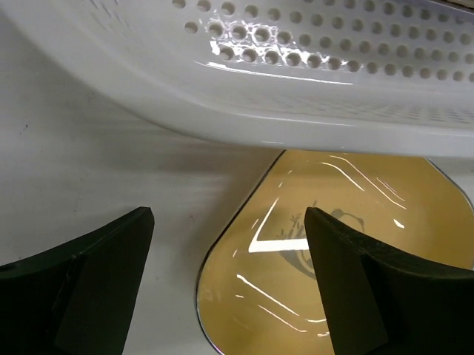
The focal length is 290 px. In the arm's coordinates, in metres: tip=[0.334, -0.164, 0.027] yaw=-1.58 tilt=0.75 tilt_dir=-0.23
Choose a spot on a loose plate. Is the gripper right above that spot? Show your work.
Loose plate: pixel (286, 272)
Where the gripper would land: (223, 206)
Offset right in the image ≈ 0.037 m
Offset up in the image ≈ -0.043 m
Image right, in the arm's axes = (cos(yaw), sin(yaw)) = (cos(-1.58), sin(-1.58)) = (-0.009, -1.000)
Image up, in the arm's axes = (-sin(yaw), cos(yaw)) = (1.000, -0.009)
Move = offset right * image right + offset up * image up = 0.037 * (-0.009, -1.000) + (-0.043) * (1.000, -0.009) = (-0.043, -0.037) m
Goal = tip + move = (0.334, -0.164) + (-0.043, -0.037) = (0.291, -0.201) m
Length of the move = sqrt((-0.043)^2 + (-0.037)^2) = 0.057 m
Lined up (within 0.02 m)? 0.057 >= 0.02, so no
